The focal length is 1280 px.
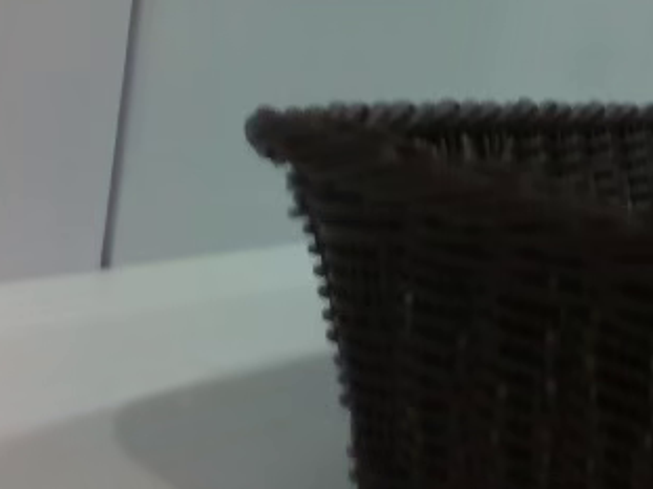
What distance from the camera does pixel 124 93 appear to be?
1.755 ft

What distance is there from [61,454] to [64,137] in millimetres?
172

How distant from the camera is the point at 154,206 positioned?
1.856 ft

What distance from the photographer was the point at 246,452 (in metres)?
0.409

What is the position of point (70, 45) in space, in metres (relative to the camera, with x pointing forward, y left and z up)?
(0.511, 0.101, 0.079)

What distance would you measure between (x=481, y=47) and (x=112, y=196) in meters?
0.209

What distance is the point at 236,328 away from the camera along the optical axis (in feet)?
1.658

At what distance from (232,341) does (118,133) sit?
0.358 ft

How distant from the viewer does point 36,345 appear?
46.2 centimetres

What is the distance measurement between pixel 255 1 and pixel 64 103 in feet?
0.300

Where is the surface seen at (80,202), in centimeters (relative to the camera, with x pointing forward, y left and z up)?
(54.3, 10.2, 1.8)

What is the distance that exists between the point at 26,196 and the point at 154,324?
8.0 cm

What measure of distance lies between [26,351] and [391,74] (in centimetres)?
23.8

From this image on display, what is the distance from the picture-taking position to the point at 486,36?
0.643 metres

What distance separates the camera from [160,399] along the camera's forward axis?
1.431 feet

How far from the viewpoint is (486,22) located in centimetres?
63.8

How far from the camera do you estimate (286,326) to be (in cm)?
52.0

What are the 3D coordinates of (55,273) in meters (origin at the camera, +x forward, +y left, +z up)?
(0.530, 0.109, -0.012)
